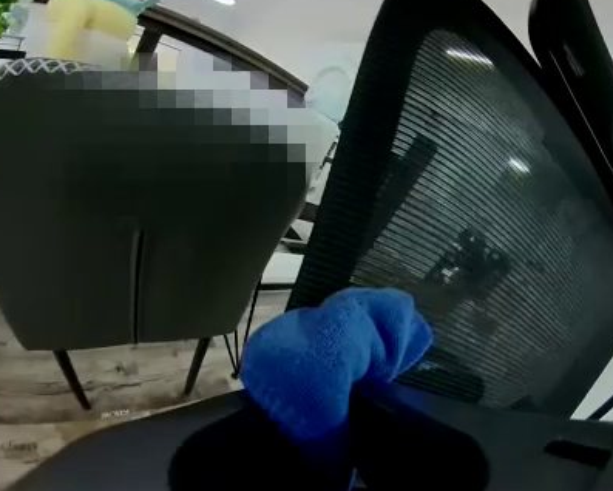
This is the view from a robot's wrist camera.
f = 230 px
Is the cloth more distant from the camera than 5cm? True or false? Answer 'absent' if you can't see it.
True
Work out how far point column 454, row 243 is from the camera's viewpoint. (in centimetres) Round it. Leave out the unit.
16
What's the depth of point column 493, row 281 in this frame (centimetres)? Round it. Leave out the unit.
17
